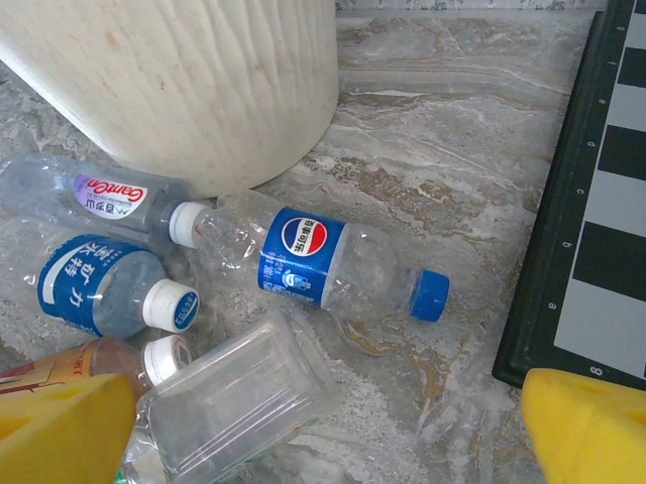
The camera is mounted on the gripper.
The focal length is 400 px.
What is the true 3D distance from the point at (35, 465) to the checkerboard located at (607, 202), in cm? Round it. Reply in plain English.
The real-world distance between the point at (35, 465) and the checkerboard located at (607, 202) is approximately 28 centimeters.

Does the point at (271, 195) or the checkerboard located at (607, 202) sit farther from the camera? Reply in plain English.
For the point at (271, 195) versus the checkerboard located at (607, 202), the deeper object is the point at (271, 195).

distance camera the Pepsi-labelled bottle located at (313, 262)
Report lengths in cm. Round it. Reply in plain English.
The Pepsi-labelled bottle located at (313, 262) has a depth from the camera of 23 centimeters.

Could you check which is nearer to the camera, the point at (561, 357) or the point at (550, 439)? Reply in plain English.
Of the point at (561, 357) and the point at (550, 439), the shallower in depth is the point at (550, 439).

